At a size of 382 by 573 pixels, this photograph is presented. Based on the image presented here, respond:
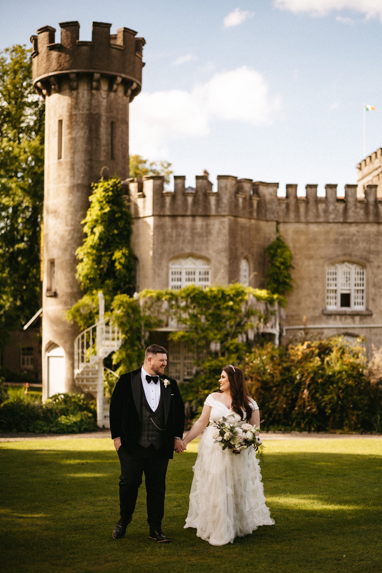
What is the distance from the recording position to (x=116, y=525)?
6.62 metres

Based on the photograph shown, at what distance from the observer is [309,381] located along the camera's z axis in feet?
54.6

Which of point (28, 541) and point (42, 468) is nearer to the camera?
point (28, 541)

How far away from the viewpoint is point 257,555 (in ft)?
19.6

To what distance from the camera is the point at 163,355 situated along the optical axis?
6582 mm

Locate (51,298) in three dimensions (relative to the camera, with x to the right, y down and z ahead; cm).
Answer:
(-478, 42, 2128)

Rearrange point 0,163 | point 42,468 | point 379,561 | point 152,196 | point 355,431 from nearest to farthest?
point 379,561
point 42,468
point 355,431
point 152,196
point 0,163

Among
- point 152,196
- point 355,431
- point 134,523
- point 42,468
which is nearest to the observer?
point 134,523

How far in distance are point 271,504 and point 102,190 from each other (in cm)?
1436

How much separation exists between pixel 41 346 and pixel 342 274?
831 inches

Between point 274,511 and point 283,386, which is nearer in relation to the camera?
point 274,511

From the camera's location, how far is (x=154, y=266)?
20.0 metres

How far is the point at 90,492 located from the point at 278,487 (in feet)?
8.95

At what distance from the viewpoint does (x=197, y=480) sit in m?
6.75

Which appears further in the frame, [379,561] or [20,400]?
[20,400]

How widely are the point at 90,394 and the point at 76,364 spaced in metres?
1.10

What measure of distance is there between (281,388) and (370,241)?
763 centimetres

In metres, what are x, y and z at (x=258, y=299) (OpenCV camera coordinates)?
(2.13, 0.41, 19.59)

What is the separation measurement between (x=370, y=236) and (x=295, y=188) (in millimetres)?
3139

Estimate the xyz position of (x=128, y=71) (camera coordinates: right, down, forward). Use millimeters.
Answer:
(-2148, -7443, 21469)

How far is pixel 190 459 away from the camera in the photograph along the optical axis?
11.9 metres

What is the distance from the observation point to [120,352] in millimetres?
18812

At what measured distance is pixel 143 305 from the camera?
19.0 metres
